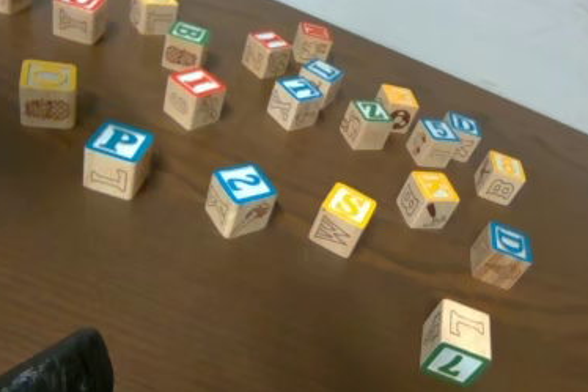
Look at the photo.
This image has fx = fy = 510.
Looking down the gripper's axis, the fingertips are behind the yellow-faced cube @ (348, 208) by 210 millimeters.
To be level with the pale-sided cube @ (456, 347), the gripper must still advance 136 millimeters.
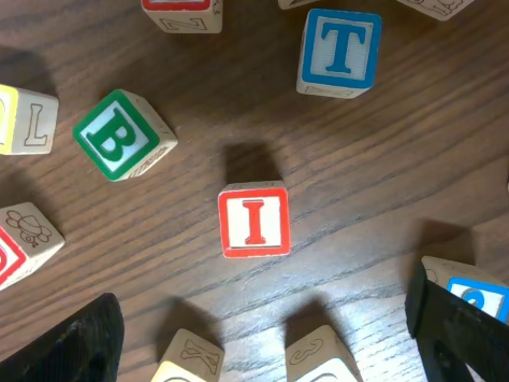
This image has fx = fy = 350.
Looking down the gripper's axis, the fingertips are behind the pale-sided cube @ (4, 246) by 62 millimeters.
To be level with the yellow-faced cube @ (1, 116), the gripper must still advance 78 millimeters.
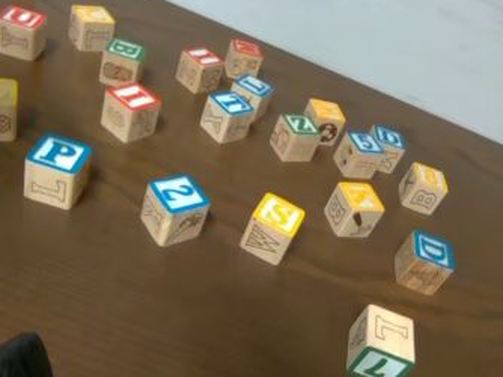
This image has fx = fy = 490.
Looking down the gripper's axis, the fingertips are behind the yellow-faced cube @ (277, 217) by 210 millimeters.
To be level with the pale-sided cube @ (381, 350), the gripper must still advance 136 millimeters.
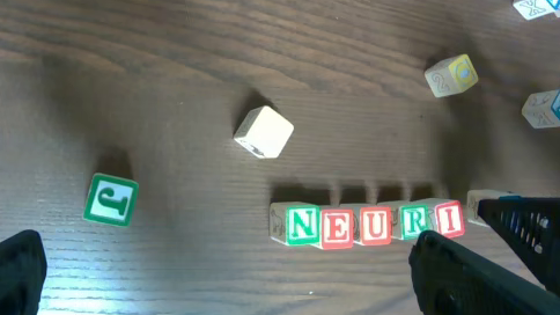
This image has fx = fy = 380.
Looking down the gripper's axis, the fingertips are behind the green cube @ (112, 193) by 131 millimeters.
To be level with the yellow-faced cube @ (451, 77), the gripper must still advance 269 millimeters.
